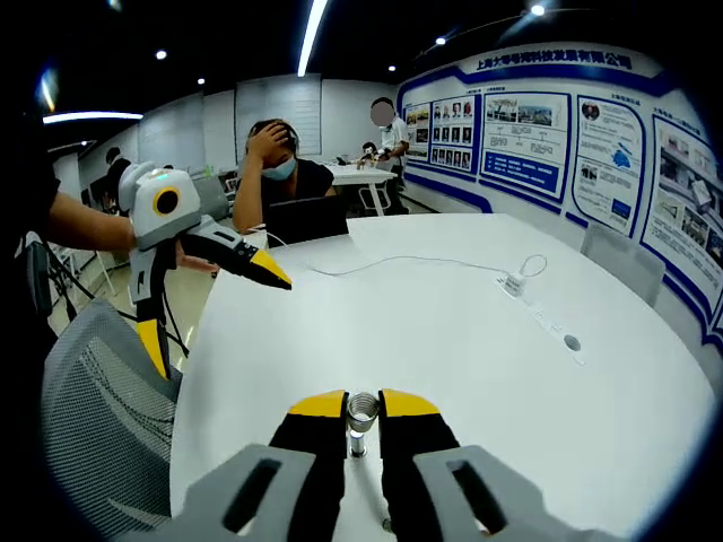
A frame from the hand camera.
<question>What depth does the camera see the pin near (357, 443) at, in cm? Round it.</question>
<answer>Its depth is about 16 cm.</answer>
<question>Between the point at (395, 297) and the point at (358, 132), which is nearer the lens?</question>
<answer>Going with the point at (395, 297).</answer>
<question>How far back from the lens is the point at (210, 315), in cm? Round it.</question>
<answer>The camera is 35 cm from the point at (210, 315).</answer>
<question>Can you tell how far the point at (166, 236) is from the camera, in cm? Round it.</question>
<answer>Somewhere near 17 cm.</answer>
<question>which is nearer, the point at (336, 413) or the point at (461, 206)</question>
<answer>The point at (336, 413) is closer to the camera.</answer>
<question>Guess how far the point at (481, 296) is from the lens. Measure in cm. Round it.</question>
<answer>41 cm, roughly.</answer>
